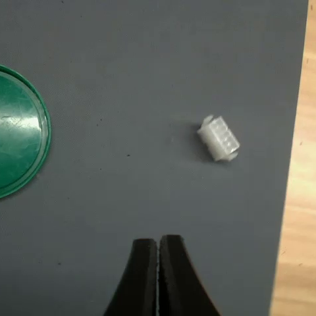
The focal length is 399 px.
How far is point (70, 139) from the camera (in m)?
0.262
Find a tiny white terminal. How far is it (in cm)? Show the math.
Position in the image: (219, 139)
Edges: (204, 118), (231, 159)
Apparent size = √((231 - 204)² + (159 - 118)²) = 49 px
Physical size ≈ 3.2 cm
Depth = focal length · physical size / apparent size = 399 · 3.2 / 49 = 26.1 cm
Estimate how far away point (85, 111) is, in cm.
26.5
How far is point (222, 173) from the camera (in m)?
0.270
